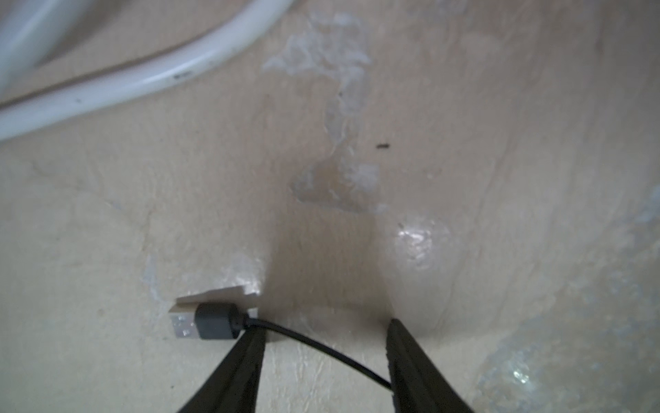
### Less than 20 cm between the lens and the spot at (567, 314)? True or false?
true

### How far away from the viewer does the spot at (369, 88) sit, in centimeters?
7.4 cm

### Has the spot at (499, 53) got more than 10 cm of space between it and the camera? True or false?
false

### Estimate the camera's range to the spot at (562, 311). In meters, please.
0.095 m

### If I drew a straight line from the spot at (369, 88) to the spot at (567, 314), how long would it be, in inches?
4.6 in

